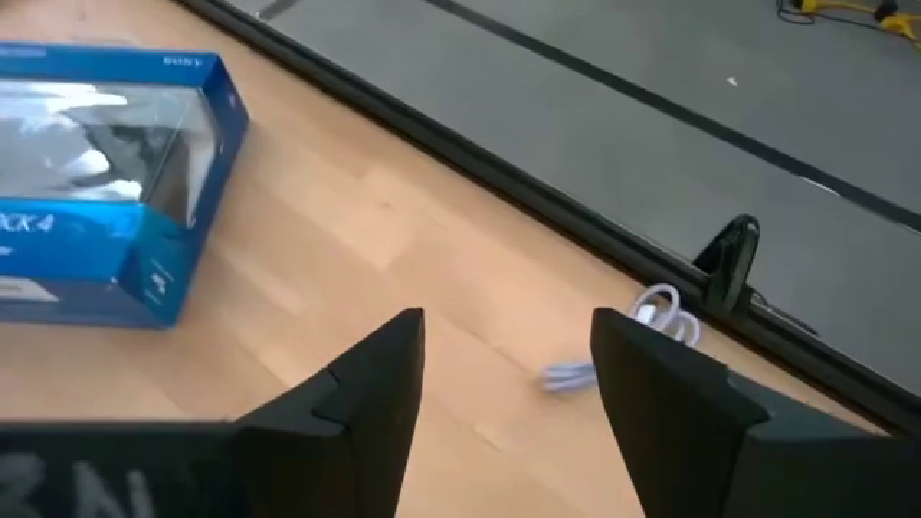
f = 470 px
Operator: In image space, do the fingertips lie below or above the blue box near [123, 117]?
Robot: Below.
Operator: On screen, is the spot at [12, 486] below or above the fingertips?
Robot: Below.
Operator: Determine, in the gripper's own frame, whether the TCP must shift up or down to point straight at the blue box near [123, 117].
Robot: Up.
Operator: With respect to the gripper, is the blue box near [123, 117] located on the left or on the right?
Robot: Left.
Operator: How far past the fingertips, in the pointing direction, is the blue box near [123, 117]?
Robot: About 22.7 cm.
